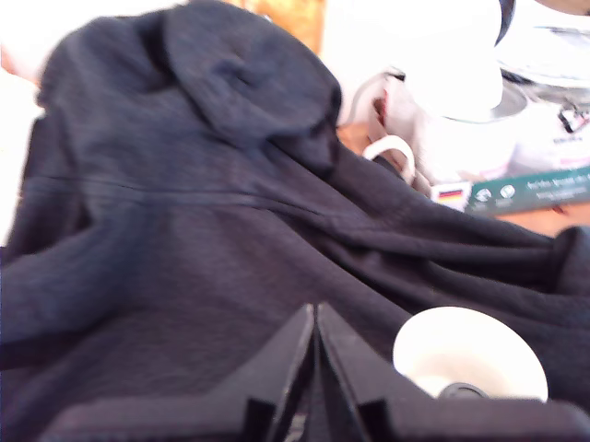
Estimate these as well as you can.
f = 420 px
Looking through the camera, the black blanket @ (x=184, y=239) is about 38 cm away.
Comparing how far the blue coffee cup @ (x=470, y=354) and the surface at (x=434, y=305) are from the camera, the nearer is the blue coffee cup @ (x=470, y=354).
For the surface at (x=464, y=306) versus the surface at (x=395, y=183), the deeper object is the surface at (x=395, y=183).
In this image, the depth of the surface at (x=389, y=293) is roughly 37 cm.
The camera sees the surface at (x=342, y=250) at a depth of 40 cm.
The camera is separated from the surface at (x=472, y=194) by 45 cm.
In this image, the depth of the surface at (x=206, y=335) is roughly 35 cm.
